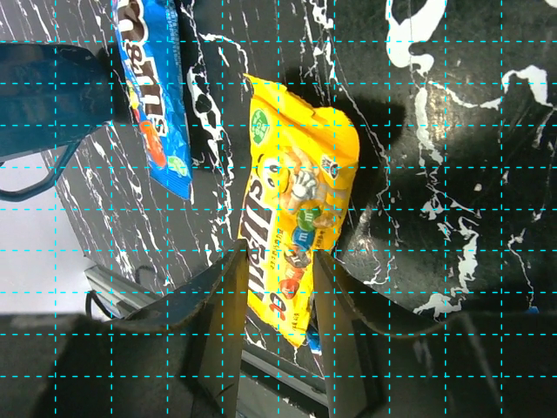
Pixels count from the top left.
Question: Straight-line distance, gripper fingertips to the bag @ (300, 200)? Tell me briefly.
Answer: 2.6 cm away.

